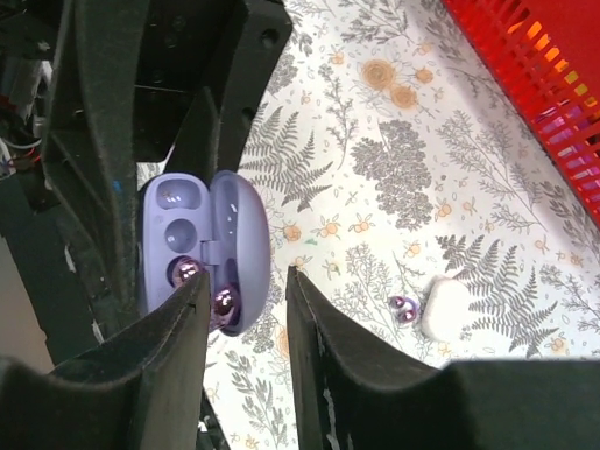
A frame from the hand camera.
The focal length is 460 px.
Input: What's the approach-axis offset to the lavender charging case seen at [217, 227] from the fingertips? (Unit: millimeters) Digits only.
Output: 29
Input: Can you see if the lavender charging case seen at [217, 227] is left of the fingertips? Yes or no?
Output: yes
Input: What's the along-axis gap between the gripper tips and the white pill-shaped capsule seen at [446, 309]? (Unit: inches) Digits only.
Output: 5.9
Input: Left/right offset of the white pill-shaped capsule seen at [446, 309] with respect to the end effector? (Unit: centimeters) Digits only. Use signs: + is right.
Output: 20.0
